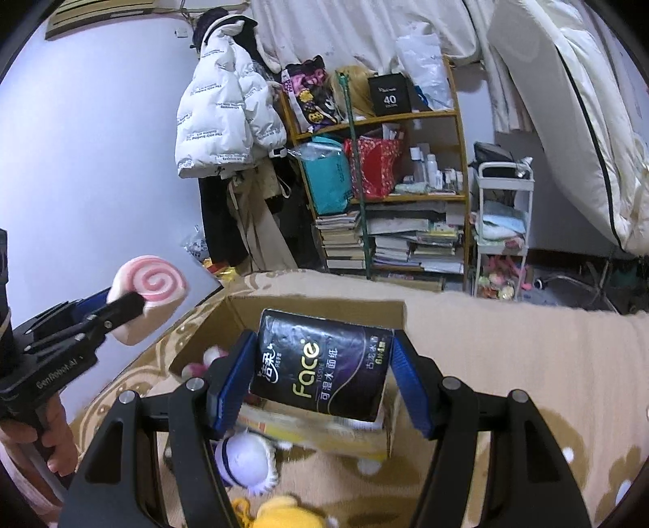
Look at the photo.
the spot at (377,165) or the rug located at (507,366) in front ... the rug located at (507,366)
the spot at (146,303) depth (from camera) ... 0.17 metres
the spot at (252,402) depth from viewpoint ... 0.29 metres
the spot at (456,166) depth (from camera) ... 0.95 metres
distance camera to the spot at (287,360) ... 0.11 metres
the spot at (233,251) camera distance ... 1.16 metres
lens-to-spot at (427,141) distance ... 0.99 metres
